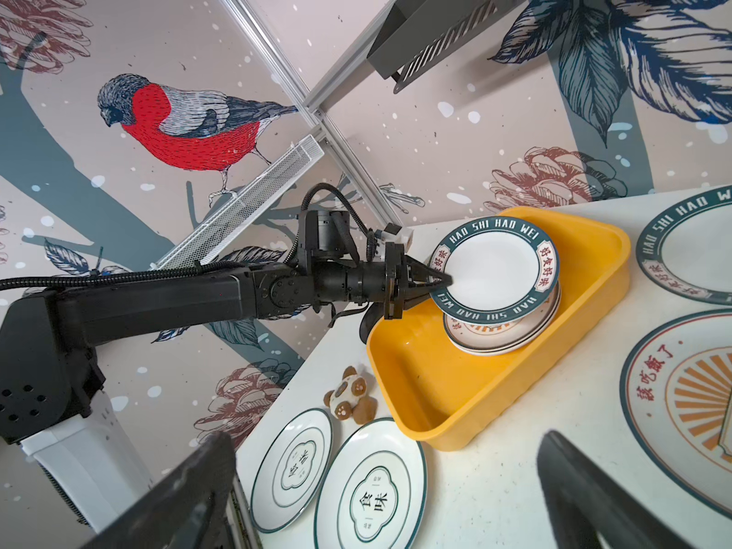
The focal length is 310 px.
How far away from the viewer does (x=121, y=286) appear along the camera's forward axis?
13.46 inches

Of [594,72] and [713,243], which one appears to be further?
[594,72]

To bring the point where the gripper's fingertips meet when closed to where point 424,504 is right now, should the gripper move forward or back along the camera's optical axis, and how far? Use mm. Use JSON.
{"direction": "forward", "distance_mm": 252}

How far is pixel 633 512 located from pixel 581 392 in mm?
335

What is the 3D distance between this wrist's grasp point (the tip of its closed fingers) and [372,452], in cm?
41.4

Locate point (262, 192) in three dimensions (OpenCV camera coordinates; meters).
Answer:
(-0.237, -0.178, 0.734)

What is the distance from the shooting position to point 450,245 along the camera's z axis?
0.495m

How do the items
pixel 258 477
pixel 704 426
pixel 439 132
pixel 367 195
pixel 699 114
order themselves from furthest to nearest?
pixel 367 195 → pixel 439 132 → pixel 258 477 → pixel 699 114 → pixel 704 426

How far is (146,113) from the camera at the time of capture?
2.180ft

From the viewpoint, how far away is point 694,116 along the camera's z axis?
36.6 centimetres

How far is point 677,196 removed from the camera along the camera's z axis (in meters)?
0.406

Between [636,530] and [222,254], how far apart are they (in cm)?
79.7

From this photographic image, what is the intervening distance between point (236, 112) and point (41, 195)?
1.278 feet

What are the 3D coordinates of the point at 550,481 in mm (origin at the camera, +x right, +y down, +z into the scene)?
(53, 55, 85)

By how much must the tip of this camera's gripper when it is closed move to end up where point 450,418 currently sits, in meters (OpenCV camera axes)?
(0.088, 0.098, 0.237)

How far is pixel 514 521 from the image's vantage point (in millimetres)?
296

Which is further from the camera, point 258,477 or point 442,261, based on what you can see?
point 258,477

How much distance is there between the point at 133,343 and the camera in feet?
2.183

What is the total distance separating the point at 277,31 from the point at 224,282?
2.124 feet

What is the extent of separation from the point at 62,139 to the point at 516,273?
820 mm

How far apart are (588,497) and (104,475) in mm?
449

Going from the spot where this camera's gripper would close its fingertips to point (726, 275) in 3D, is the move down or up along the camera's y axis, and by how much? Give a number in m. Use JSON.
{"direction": "up", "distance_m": 0.048}

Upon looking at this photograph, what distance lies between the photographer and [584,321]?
0.344 metres

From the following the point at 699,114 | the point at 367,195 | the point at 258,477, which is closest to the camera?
the point at 699,114

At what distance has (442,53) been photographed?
36.4 centimetres

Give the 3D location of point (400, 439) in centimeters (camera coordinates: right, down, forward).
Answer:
(5.1, 21.9, 43.8)

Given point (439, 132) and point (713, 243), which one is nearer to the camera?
point (713, 243)
